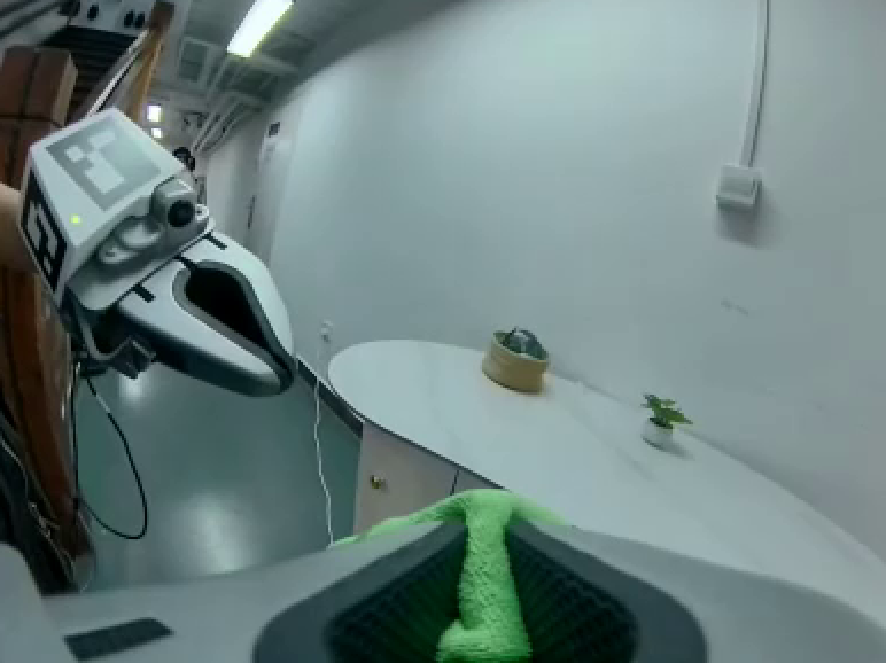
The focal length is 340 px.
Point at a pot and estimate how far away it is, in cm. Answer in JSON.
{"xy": [517, 361], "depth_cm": 73.8}
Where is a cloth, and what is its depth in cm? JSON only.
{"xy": [483, 638], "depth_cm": 7.9}
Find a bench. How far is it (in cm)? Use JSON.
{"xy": [664, 508], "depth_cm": 44.2}
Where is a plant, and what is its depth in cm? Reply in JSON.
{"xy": [664, 420], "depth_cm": 64.0}
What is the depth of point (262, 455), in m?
1.347
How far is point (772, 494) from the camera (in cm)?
53.3
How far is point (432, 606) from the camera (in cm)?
7.8
